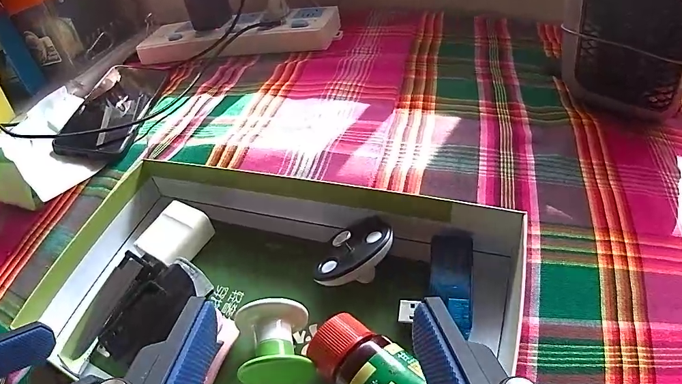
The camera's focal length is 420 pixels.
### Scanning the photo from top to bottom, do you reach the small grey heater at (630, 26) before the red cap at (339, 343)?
yes

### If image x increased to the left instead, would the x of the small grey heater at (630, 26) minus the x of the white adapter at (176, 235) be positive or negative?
negative

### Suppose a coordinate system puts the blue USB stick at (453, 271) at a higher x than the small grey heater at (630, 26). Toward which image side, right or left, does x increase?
left

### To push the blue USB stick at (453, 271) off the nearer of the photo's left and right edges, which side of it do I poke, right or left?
left

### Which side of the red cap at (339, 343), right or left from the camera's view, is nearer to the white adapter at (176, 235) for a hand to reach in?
left

